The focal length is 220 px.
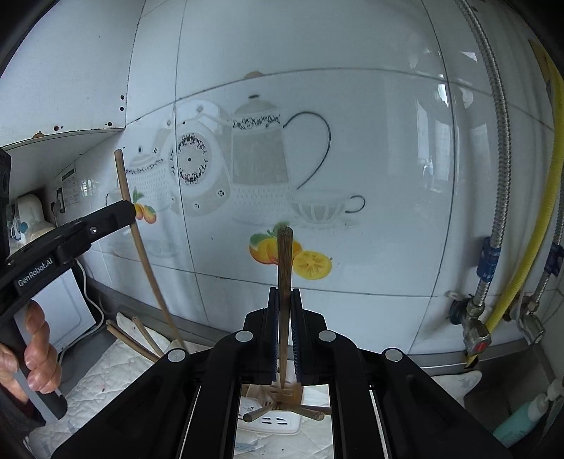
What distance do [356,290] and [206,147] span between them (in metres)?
0.250

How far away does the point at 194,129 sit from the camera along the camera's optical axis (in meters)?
0.230

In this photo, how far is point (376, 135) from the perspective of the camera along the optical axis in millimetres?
179

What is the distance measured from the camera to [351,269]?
236 millimetres

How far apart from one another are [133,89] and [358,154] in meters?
0.361

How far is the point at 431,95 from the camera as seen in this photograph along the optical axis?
14.3 cm

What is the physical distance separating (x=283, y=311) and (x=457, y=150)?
8.93 inches

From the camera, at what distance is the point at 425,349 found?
0.795 ft

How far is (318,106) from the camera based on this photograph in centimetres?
18.5

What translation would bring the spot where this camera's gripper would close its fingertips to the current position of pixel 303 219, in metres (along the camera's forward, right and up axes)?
(0.103, 0.022, 0.059)

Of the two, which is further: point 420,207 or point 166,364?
point 420,207

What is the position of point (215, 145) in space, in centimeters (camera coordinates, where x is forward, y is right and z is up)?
(23.0, -7.7, 11.1)

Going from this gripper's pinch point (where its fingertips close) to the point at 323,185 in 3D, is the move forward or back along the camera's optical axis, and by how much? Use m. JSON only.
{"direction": "forward", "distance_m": 0.084}

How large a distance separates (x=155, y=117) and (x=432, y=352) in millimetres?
539

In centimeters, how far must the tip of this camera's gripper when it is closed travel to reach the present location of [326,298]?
14.5

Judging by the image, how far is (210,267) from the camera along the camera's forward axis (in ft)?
0.971

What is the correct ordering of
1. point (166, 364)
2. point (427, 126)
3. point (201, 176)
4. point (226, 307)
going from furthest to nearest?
1. point (226, 307)
2. point (201, 176)
3. point (427, 126)
4. point (166, 364)

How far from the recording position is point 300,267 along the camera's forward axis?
254 millimetres

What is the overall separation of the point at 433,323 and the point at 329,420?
0.733ft

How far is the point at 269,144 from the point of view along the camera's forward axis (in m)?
0.213

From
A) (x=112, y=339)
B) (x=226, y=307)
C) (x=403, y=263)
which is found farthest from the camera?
(x=112, y=339)

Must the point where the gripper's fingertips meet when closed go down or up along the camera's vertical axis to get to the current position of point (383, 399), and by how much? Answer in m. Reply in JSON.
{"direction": "down", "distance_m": 0.016}

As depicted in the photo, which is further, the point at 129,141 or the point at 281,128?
the point at 129,141

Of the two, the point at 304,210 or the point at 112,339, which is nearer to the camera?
the point at 304,210

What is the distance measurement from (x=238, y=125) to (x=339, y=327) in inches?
10.99

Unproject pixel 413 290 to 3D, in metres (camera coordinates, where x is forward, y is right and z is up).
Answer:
(0.221, 0.158, -0.060)

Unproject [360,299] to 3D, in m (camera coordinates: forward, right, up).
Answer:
(0.246, 0.096, -0.072)
